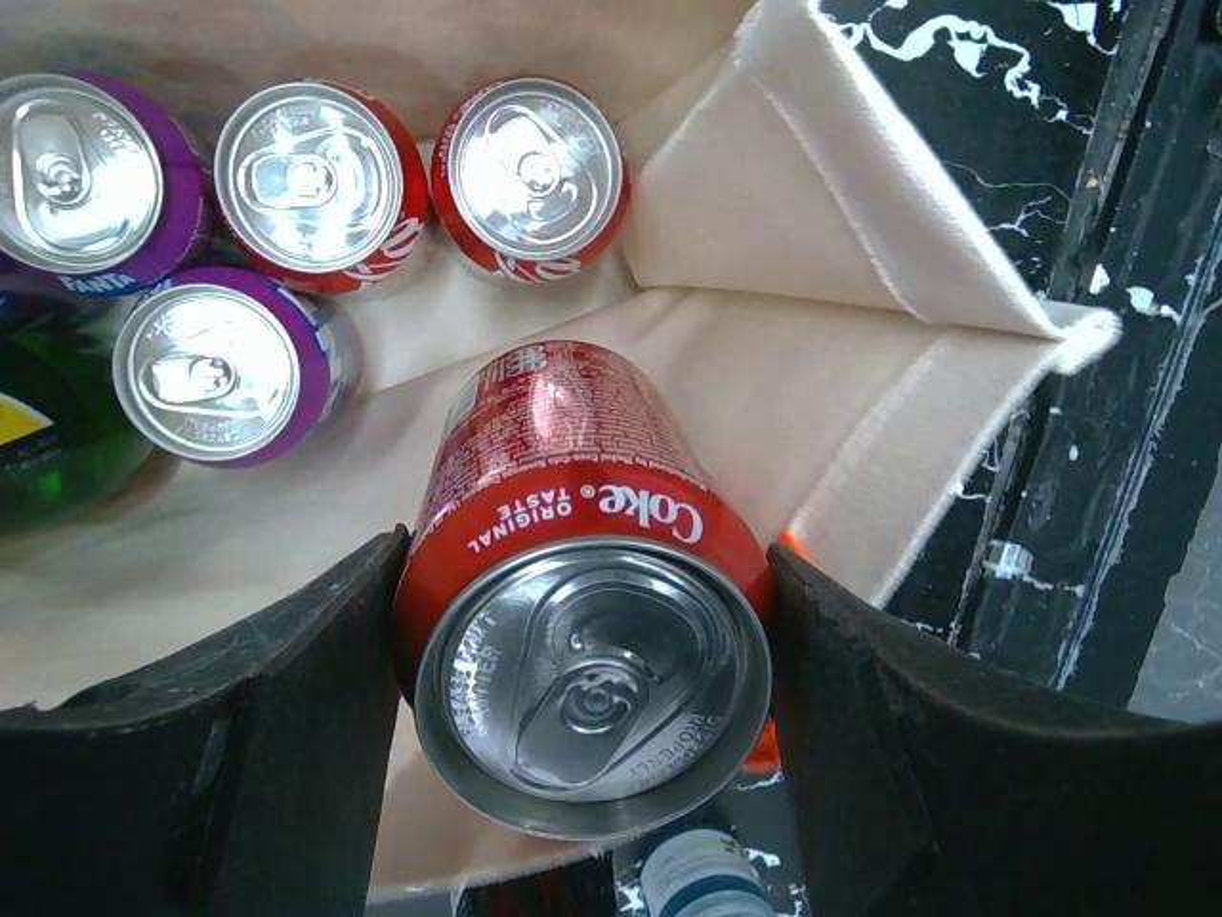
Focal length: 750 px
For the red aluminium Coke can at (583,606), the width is 2.3in.
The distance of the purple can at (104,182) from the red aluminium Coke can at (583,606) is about 8.0in.
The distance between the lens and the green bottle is 9.6in.
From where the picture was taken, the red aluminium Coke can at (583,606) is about 4.2in away.
